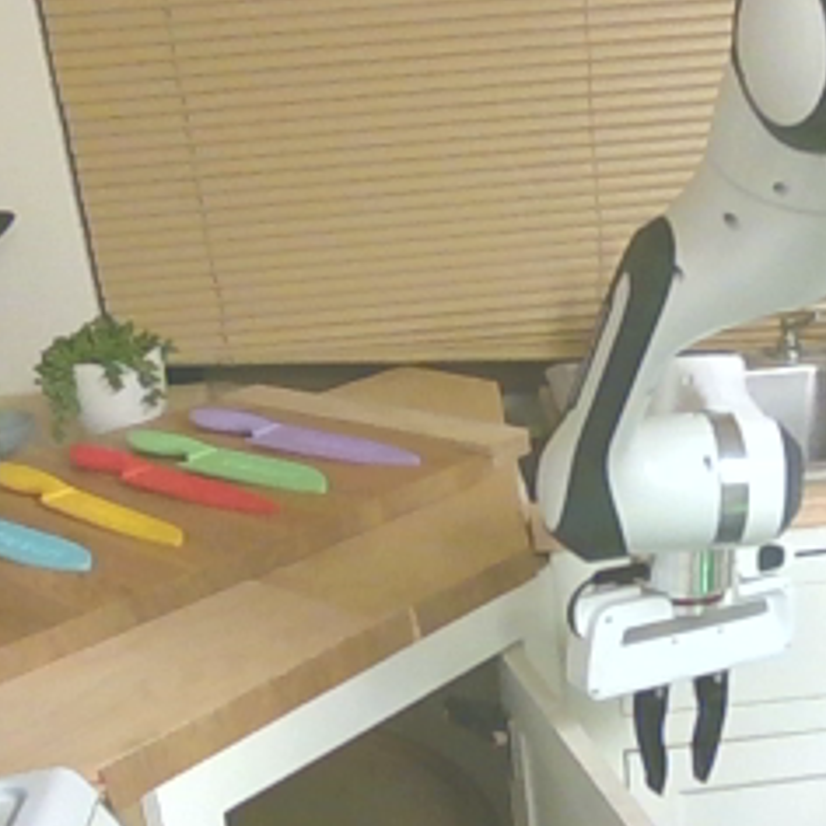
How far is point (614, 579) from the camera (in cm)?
103.7
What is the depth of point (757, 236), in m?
0.759
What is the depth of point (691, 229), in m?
0.785
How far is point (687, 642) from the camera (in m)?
1.071
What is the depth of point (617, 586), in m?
1.042
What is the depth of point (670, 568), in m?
1.030
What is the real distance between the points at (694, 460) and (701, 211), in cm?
18.9
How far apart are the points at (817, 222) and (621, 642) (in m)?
0.395
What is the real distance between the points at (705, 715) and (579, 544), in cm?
25.8
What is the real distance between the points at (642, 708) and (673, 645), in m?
0.058
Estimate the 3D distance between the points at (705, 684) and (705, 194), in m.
0.451
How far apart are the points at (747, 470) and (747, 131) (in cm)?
25.6
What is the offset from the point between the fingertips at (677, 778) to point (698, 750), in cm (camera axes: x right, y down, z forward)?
1.7, -2.2, 0.4
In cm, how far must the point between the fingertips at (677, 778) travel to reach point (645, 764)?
3.4
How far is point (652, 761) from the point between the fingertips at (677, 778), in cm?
4.2
